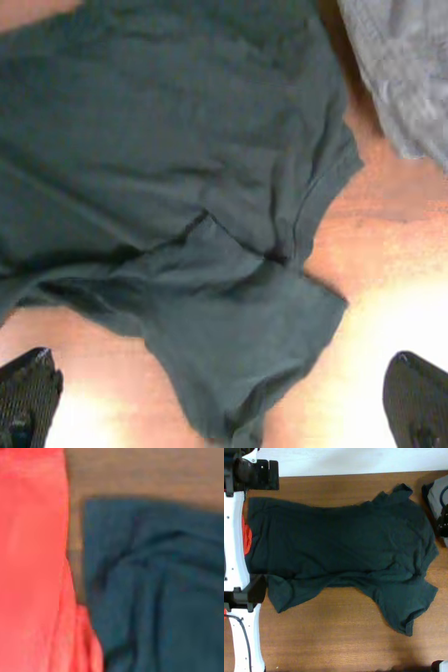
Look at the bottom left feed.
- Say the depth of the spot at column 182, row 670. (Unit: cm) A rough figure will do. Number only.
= 38
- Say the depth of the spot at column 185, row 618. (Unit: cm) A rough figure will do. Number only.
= 39
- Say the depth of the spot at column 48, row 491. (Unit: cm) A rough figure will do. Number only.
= 43
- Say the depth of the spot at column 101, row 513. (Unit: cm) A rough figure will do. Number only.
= 43
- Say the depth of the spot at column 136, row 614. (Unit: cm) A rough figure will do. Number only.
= 40
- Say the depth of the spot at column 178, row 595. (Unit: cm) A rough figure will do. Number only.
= 40
